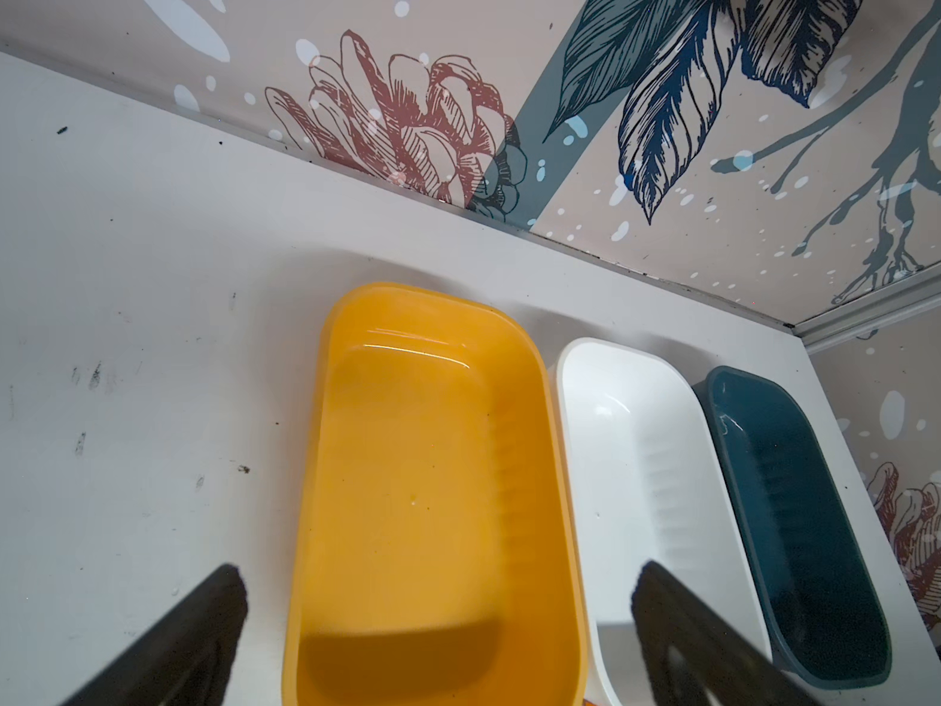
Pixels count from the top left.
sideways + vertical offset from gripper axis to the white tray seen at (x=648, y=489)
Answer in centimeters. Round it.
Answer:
right: 20 cm / down: 19 cm
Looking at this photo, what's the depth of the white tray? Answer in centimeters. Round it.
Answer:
about 37 cm
